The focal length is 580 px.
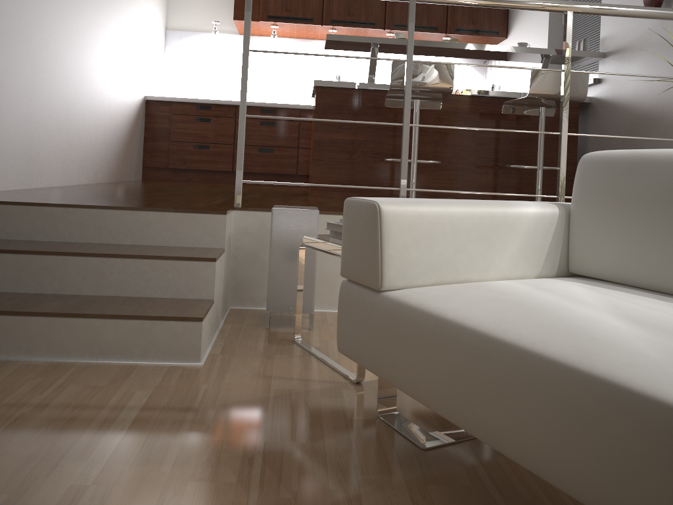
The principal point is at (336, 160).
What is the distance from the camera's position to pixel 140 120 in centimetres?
537

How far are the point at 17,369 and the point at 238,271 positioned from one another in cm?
102

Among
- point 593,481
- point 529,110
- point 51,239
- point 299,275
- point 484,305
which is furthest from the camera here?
point 529,110

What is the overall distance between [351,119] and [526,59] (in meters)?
1.31

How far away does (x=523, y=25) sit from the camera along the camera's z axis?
5.34 m

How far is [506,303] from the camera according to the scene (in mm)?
1142

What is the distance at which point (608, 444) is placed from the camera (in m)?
0.77

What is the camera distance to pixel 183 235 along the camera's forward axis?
91.7 inches

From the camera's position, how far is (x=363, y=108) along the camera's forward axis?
3925 millimetres

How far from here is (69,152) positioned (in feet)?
12.3

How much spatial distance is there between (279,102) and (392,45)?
2449 mm

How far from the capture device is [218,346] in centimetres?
203

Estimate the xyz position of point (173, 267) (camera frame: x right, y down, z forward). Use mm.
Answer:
(-588, 389, 2081)

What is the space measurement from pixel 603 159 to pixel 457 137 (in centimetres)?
240

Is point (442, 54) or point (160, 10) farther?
point (160, 10)

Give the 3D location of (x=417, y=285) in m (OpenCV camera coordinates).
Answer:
(0.19, 0.29, 1.34)

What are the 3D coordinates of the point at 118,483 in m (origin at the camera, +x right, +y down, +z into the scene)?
(-0.43, 0.64, 1.14)

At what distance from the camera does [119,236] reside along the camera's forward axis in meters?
2.31

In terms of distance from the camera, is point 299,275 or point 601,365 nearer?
point 601,365

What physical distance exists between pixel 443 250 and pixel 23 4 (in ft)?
8.92

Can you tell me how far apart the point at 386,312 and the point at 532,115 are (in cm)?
287

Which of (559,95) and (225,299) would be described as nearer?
(225,299)

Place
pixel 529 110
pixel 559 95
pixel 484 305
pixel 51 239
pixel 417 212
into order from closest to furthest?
1. pixel 484 305
2. pixel 417 212
3. pixel 51 239
4. pixel 559 95
5. pixel 529 110
